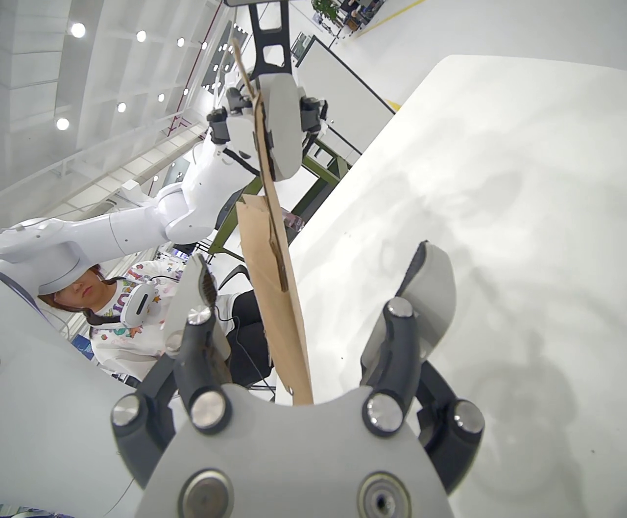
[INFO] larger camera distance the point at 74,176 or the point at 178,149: the point at 178,149
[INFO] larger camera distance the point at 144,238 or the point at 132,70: the point at 132,70
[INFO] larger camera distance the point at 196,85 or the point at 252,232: the point at 196,85
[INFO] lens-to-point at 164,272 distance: 0.9 meters
